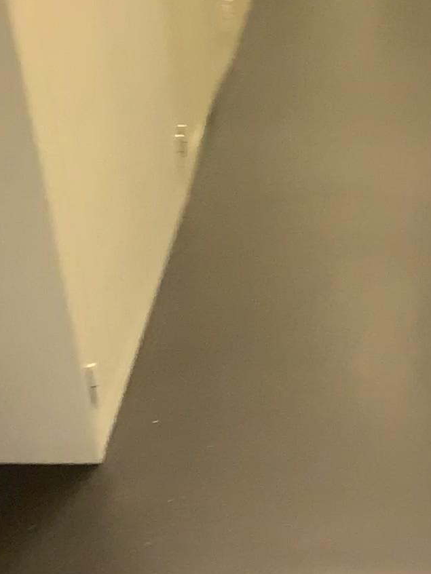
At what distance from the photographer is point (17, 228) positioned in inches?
69.3

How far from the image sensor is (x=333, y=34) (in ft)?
12.5

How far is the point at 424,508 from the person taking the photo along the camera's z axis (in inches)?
72.2

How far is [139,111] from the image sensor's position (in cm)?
234

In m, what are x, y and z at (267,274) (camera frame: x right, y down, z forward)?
(0.12, -0.03, 2.50)

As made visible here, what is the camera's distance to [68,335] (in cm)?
188

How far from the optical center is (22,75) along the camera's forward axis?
1630 mm

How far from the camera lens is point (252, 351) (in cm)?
227

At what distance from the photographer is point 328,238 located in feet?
8.55

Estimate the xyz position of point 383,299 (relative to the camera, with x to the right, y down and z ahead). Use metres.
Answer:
(0.37, 0.03, 2.36)

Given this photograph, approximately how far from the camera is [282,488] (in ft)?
6.29

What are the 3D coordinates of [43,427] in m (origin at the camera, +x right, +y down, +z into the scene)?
(-0.31, 0.25, 1.98)
